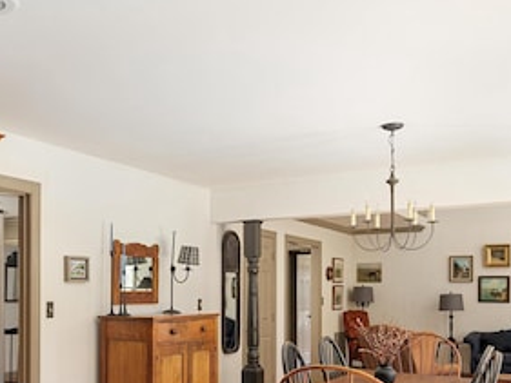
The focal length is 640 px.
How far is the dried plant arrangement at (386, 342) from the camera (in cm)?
408.6
